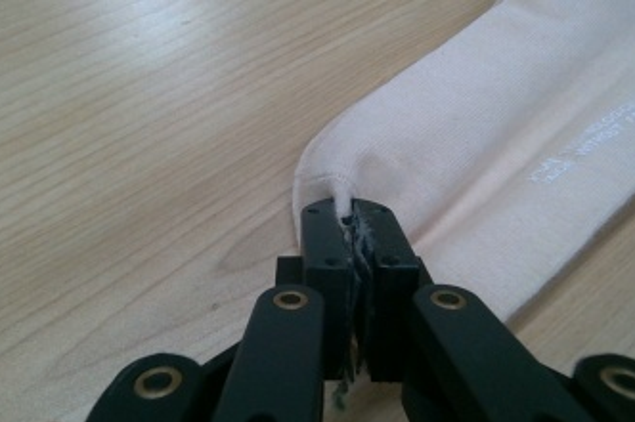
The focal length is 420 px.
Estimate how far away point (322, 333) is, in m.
0.065
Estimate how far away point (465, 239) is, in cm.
10.6
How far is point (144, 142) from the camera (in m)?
0.135
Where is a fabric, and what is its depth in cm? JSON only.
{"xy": [509, 140], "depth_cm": 12.4}
